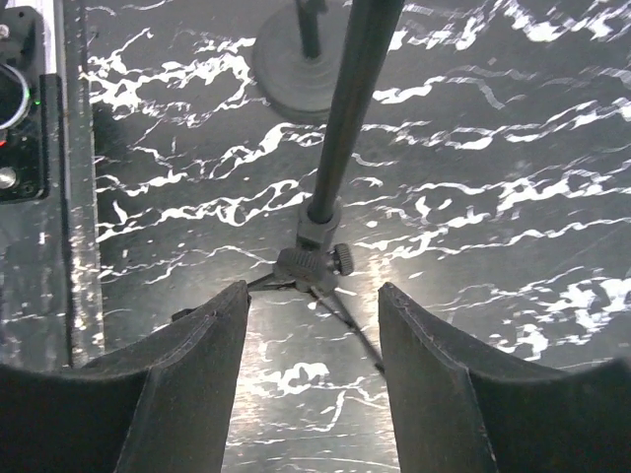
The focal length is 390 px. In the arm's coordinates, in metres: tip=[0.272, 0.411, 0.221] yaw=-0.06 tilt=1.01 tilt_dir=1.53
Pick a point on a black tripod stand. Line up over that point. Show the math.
Black tripod stand: at (310, 268)
Going straight down, the gripper lands at: (322, 295)
Offset right in the image ≈ -0.002 m
Offset up in the image ≈ 0.011 m
Image right, in the arm's axes = (cos(yaw), sin(yaw)) = (cos(-0.06), sin(-0.06)) = (0.998, -0.060)
Image up, in the arm's axes = (-sin(yaw), cos(yaw)) = (0.060, 0.998)
Move = offset right * image right + offset up * image up = -0.002 * (0.998, -0.060) + 0.011 * (0.060, 0.998) = (-0.001, 0.011) m
New position = tip + move = (0.272, 0.411) + (-0.001, 0.011) = (0.271, 0.422) m
Distance to move = sqrt((-0.001)^2 + 0.011^2) = 0.011 m
Lined up before moving (within 0.02 m)? 0.011 < 0.02, so yes
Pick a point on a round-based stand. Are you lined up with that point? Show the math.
Round-based stand: at (297, 84)
Going straight down, the gripper lands at: (322, 295)
Offset right in the image ≈ -0.022 m
Offset up in the image ≈ 0.189 m
Image right, in the arm's axes = (cos(yaw), sin(yaw)) = (cos(-0.06), sin(-0.06)) = (0.998, -0.060)
Image up, in the arm's axes = (-sin(yaw), cos(yaw)) = (0.060, 0.998)
Move = offset right * image right + offset up * image up = -0.022 * (0.998, -0.060) + 0.189 * (0.060, 0.998) = (-0.011, 0.190) m
New position = tip + move = (0.272, 0.411) + (-0.011, 0.190) = (0.261, 0.601) m
Distance to move = sqrt((-0.011)^2 + 0.190^2) = 0.190 m
Lined up (within 0.02 m)? 0.190 >= 0.02, so no
